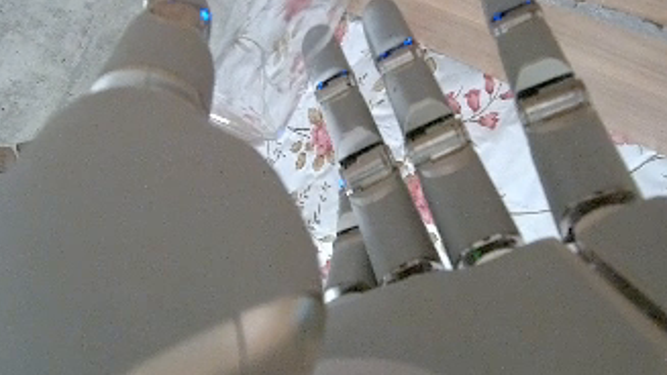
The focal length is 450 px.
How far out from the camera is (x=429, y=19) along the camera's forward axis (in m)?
0.449

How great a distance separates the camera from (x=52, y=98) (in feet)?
2.452

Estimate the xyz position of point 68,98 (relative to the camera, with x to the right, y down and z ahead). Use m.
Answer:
(-0.464, -0.143, 0.768)

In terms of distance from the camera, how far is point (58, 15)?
0.692 m

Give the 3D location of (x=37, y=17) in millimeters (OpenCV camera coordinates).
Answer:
(-457, -242, 672)

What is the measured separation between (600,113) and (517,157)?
10.9 cm

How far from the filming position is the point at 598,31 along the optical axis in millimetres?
273

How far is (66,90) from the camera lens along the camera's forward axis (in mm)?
759

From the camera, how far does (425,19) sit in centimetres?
45.6

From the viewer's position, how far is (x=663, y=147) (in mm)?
419

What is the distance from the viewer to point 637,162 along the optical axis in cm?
46.4

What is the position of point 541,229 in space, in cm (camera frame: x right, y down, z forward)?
(22.6, 4.1, 50.8)

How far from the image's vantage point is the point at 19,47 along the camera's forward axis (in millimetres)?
674
